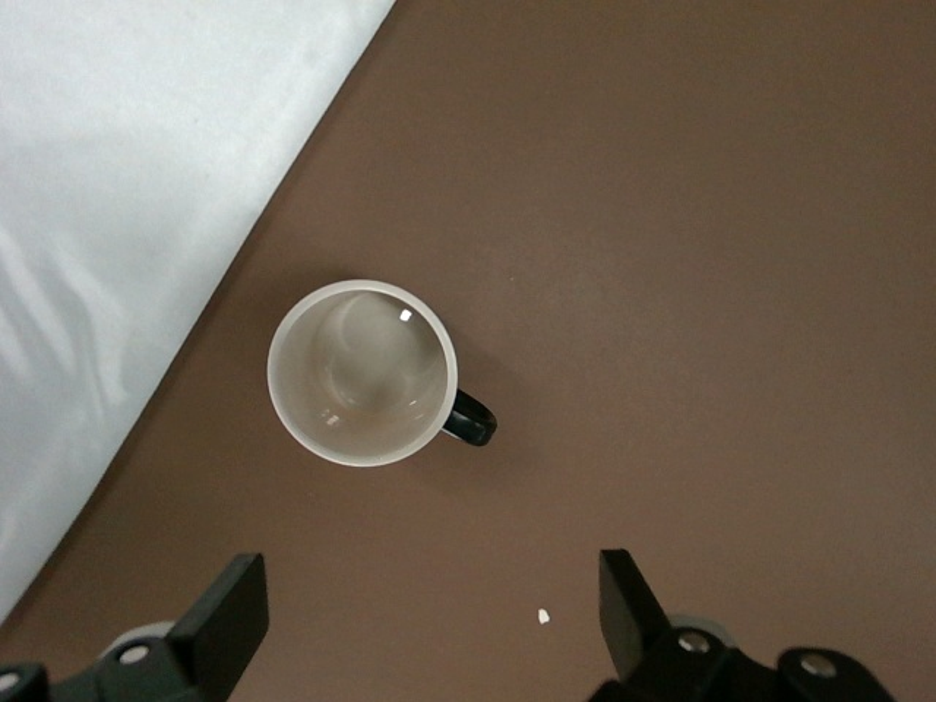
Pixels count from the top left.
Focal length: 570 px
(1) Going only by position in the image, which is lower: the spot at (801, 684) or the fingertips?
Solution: the spot at (801, 684)
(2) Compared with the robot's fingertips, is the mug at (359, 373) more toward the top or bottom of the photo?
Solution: top
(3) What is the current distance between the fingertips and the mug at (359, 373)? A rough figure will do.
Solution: 22 cm
